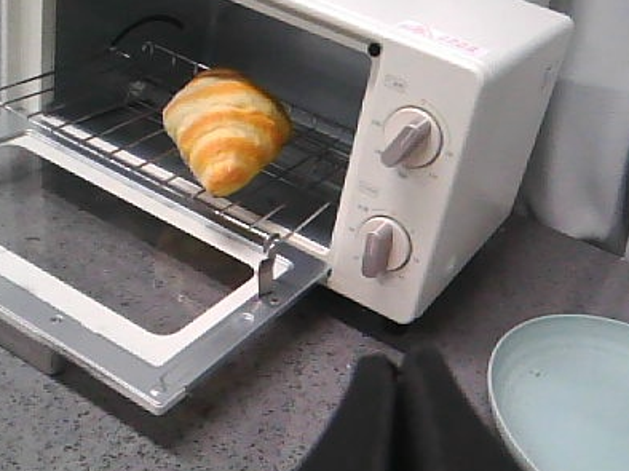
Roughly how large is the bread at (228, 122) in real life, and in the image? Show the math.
True size ≈ 7.2 cm
Edges: (186, 162), (262, 91)
Size in pixels = √((262 − 186)² + (162 − 91)²) = 104 px
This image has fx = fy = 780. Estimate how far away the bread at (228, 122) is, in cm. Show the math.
Distance = focal length × true size ÷ size in pixels = 780 × 7.2 ÷ 104 = 54.0 cm
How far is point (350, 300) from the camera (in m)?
0.56
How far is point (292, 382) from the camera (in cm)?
47.2
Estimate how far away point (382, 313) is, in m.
0.51
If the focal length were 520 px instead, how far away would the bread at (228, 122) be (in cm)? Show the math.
Distance = focal length × true size ÷ size in pixels = 520 × 7.2 ÷ 104 = 36.0 cm
